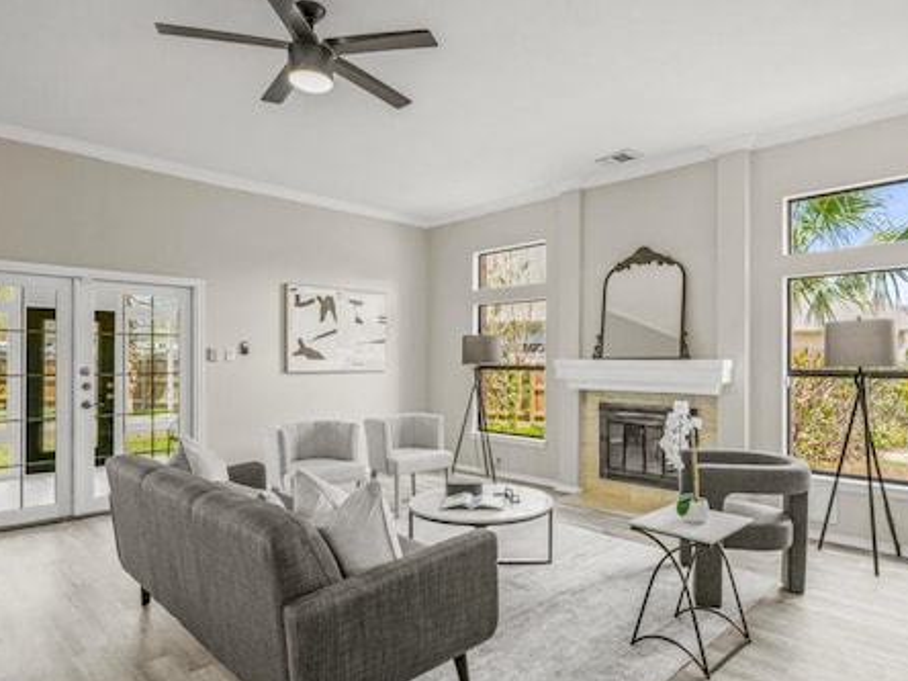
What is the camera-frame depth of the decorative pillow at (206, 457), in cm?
296.9
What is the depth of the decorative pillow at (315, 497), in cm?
231.4
